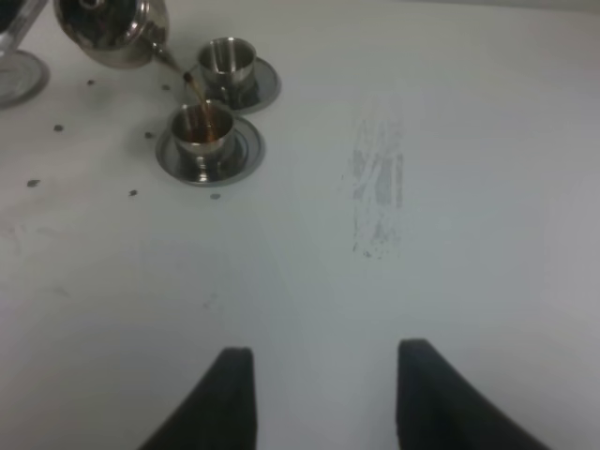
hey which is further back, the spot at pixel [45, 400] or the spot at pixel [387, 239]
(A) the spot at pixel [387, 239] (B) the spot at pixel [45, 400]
A
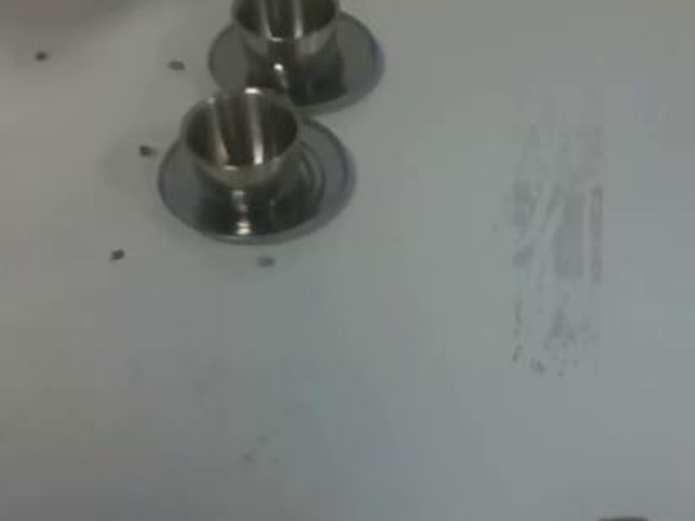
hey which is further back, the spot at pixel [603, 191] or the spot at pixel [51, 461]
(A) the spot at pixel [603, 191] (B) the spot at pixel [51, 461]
A
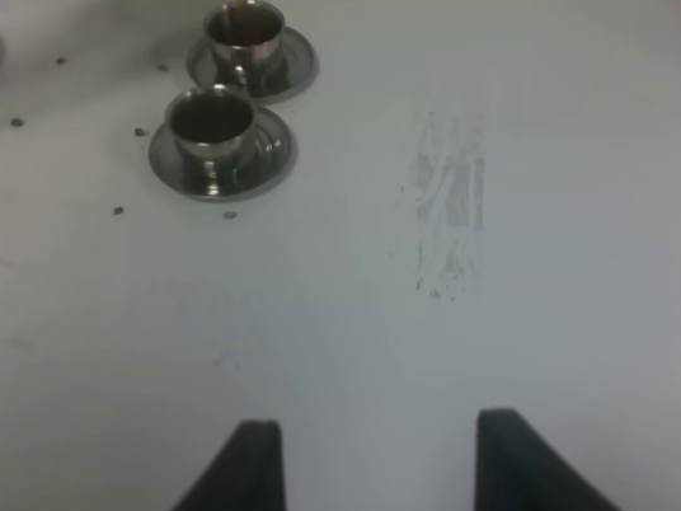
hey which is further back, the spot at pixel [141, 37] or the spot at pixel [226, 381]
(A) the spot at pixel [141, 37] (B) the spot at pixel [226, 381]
A
